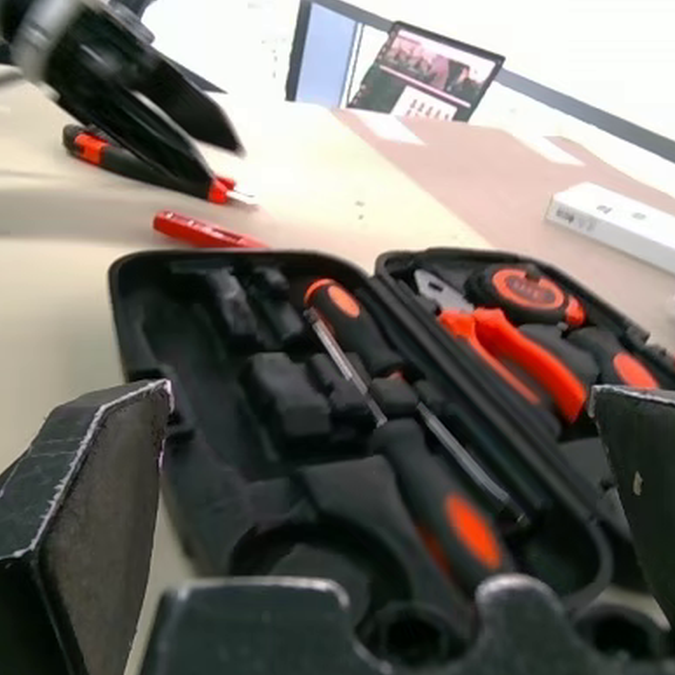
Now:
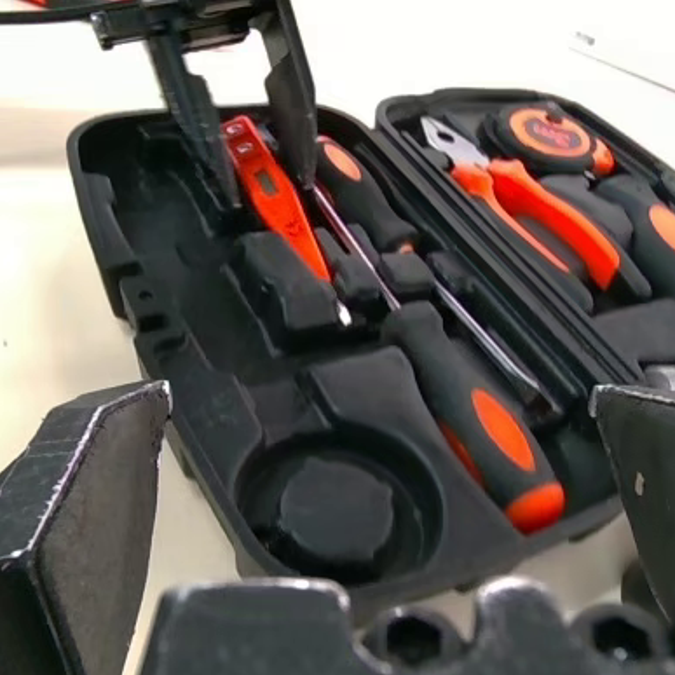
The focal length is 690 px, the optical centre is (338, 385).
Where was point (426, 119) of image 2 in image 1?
[419, 272]
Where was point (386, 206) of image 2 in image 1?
[380, 339]
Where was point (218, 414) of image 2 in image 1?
[218, 501]
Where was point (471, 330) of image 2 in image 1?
[450, 448]
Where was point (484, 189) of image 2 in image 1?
[467, 331]
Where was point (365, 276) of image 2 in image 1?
[357, 395]
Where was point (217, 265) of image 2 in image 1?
[227, 381]
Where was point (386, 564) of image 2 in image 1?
hidden
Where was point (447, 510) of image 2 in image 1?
[418, 596]
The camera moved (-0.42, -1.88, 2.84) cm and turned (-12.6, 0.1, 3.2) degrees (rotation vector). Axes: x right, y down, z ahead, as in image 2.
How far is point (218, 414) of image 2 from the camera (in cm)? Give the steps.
In image 1: (218, 501)
Lens distortion: small
With the camera's turn undone = (218, 501) rotated by (12.6, -0.1, -3.2) degrees = (221, 355)
Disparity in y = 355 − 414 = -59 px
Pixels from centre = 355 − 385 = -30 px
Depth = (focal length × move down − pixels from centre × move ahead) / disparity = (690 × (-1.88) − (-30) × 2.84) / (-59) = (-1297.2 − (-85.2)) / (-59) = -1212 / (-59) = 20.5 cm
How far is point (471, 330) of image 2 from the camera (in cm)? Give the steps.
In image 1: (450, 448)
Lens distortion: small
With the camera's turn undone = (450, 448) rotated by (12.6, -0.1, -3.2) degrees = (448, 289)
Disparity in y = 289 − 330 = -41 px
Pixels from centre = 289 − 385 = -96 px
Depth = (focal length × move down − pixels from centre × move ahead) / disparity = (690 × (-1.88) − (-96) × 2.84) / (-41) = (-1297.2 − (-272.64)) / (-41) = -1024.56 / (-41) = 25.0 cm
